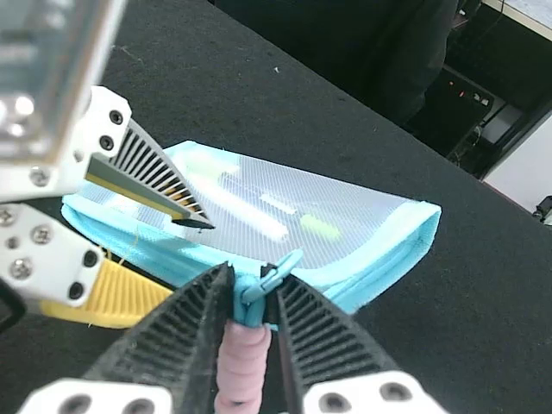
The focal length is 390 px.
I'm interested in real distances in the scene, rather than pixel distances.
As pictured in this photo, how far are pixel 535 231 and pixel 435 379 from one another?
0.230m

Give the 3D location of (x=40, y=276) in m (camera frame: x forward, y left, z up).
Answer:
(0.108, 0.067, -0.019)

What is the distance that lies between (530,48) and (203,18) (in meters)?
1.386

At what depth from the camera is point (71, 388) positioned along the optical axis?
0.071m

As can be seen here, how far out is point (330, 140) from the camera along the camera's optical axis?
1.310ft

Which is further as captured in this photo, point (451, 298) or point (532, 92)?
point (532, 92)

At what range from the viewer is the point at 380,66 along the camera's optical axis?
703mm

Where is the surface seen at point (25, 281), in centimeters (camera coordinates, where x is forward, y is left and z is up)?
(10.5, 6.9, -2.0)

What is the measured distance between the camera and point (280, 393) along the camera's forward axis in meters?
0.234

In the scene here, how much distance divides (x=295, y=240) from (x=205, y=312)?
0.467ft

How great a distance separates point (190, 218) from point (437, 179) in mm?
294

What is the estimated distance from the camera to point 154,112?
0.346 metres

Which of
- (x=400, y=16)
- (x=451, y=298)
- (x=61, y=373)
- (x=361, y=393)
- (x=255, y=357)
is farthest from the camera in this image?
(x=400, y=16)

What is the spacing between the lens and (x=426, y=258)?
340mm

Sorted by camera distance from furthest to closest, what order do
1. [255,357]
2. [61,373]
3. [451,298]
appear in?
[451,298] → [61,373] → [255,357]

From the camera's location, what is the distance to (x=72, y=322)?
22.5cm

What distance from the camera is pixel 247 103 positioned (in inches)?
15.48

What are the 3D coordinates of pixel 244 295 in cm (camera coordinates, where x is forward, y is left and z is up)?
(12.5, 1.2, -2.8)

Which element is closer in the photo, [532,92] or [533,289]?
[533,289]

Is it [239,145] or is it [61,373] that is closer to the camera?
[61,373]

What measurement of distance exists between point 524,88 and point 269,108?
57.72 inches

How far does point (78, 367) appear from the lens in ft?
0.697

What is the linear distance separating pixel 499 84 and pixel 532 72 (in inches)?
4.53
